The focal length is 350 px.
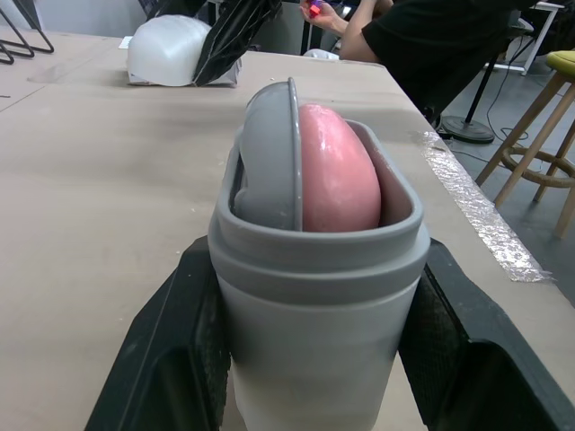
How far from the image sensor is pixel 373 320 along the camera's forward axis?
6.3 cm

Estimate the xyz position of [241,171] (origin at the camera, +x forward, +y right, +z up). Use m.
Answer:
(0.072, -0.010, 0.009)

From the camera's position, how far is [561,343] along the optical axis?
0.541 ft

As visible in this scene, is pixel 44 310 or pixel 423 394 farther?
pixel 44 310

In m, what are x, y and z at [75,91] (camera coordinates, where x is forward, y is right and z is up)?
(0.340, -0.209, 0.120)

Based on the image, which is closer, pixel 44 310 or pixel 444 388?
pixel 444 388

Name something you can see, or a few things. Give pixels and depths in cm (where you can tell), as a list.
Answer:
- grey oval plastic soap case (315, 297): 5.8 cm
- wooden stool (539, 135)
- thin grey curved insert (269, 153): 6.6 cm
- pink rounded soap bar (337, 179): 6.6 cm

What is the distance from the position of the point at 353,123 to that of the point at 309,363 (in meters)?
0.055

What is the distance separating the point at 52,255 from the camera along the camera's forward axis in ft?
0.572

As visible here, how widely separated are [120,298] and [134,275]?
1.4cm

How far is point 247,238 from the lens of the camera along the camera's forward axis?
5.8cm

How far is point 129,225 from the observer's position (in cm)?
19.7

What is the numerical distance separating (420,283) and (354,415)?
1.33 inches

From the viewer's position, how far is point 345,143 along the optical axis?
72 mm

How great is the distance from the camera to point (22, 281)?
0.160m

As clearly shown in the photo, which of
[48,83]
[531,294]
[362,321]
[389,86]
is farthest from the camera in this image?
[389,86]

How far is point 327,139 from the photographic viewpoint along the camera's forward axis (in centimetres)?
7.0

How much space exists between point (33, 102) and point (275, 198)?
350 mm
